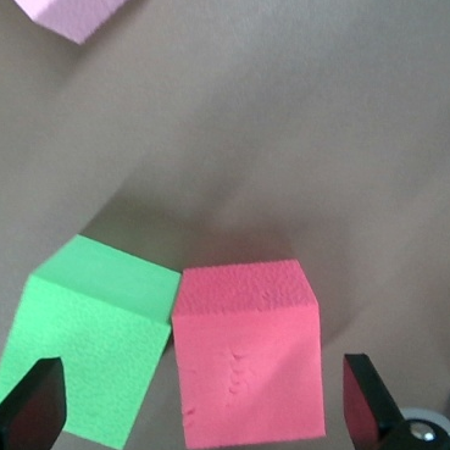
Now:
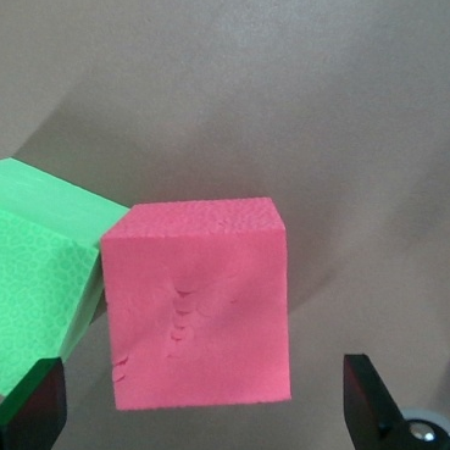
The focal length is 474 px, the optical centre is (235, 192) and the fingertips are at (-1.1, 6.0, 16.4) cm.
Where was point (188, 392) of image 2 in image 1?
[243, 433]
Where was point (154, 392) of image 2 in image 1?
[216, 434]
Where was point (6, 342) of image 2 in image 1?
[98, 400]
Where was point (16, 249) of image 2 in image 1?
[106, 329]
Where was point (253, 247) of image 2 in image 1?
[293, 319]
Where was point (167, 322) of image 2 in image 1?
[226, 380]
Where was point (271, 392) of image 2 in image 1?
[309, 430]
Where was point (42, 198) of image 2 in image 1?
[115, 277]
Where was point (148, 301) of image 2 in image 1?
[210, 365]
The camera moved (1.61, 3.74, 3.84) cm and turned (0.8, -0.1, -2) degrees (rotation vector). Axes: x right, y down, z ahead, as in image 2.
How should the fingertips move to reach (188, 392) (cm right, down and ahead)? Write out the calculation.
Match in image 1: (243, 433)
Lens distortion: small
Without the rotation = (243, 433) rotated by (-0.8, 0.1, 2) degrees = (235, 442)
Parallax in y = 442 − 392 = 50 px
Pixels from centre = 442 − 192 = 250 px
Depth = (focal length × move down − pixels from centre × move ahead) ÷ parallax = (474 × 3.74 − 250 × 3.84) ÷ 50 = (1772.76 − 960) ÷ 50 = 812.76 ÷ 50 = 16.3 cm
Right of the camera = (x − centre x) × depth ÷ focal length = (188 − 235) × 16.3 ÷ 474 = -1.6 cm
Down from the camera = (y − centre y) × depth ÷ focal length = (392 − 192) × 16.3 ÷ 474 = 6.9 cm
Offset = (right, down, depth) − fingertips = (-1.6, 6.9, 16.3) − (-1.1, 6.0, 16.4) = (-0.5, 0.9, -0.1) cm
Between the fingers? yes
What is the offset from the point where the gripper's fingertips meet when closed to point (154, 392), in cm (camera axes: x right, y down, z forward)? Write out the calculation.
Match in image 1: (216, 434)
Lens distortion: small
Without the rotation = (216, 434) rotated by (-0.8, 0.1, 2) degrees = (208, 442)
Parallax in x = 208 − 154 = 54 px
Pixels from centre = 208 − 235 = -27 px
Depth = (focal length × move right − pixels from centre × move ahead) ÷ parallax = (474 × 1.61 − (-27) × 3.84) ÷ 54 = (763.14 − (-103.68)) ÷ 54 = 866.82 ÷ 54 = 16.1 cm
Right of the camera = (x − centre x) × depth ÷ focal length = (154 − 235) × 16.1 ÷ 474 = -2.8 cm
Down from the camera = (y − centre y) × depth ÷ focal length = (392 − 192) × 16.1 ÷ 474 = 6.8 cm
Offset = (right, down, depth) − fingertips = (-2.8, 6.8, 16.1) − (-1.1, 6.0, 16.4) = (-1.7, 0.8, -0.3) cm
Between the fingers? yes
